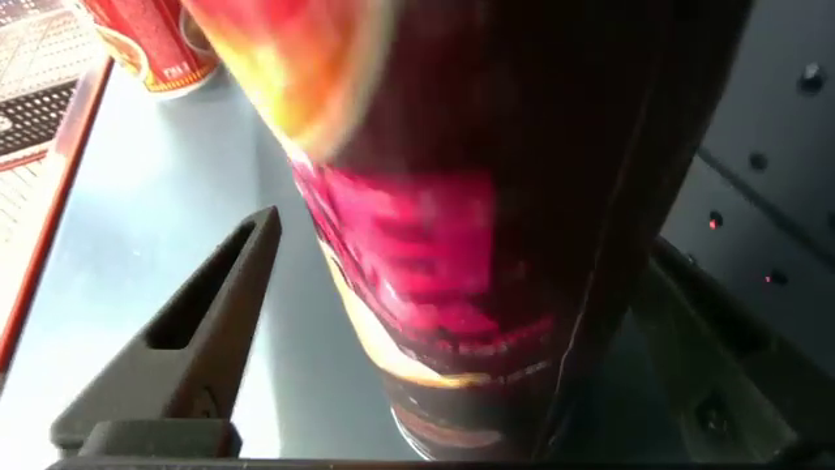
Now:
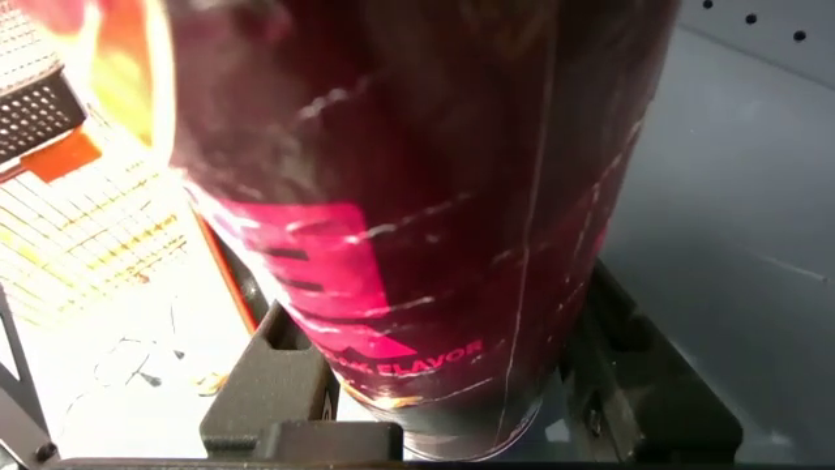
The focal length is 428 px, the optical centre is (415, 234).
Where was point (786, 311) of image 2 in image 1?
out of view
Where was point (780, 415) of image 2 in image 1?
out of view
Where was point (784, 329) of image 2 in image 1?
out of view
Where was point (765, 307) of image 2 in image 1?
out of view
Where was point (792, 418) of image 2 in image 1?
out of view
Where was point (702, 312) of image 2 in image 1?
out of view
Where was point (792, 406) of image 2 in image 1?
out of view
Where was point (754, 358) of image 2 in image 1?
out of view
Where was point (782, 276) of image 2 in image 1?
out of view
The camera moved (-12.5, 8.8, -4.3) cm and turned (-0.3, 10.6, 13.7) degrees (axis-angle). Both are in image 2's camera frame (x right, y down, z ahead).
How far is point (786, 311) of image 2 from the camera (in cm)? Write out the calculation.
In image 1: out of view, so can't triangulate
Depth ≈ 16.8 cm
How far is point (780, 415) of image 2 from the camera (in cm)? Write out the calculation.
In image 1: out of view, so can't triangulate
Depth ≈ 14.8 cm
